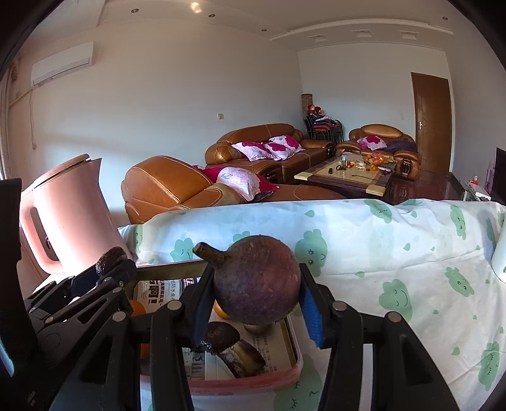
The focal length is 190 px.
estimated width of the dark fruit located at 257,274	44mm
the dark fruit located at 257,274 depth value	87mm
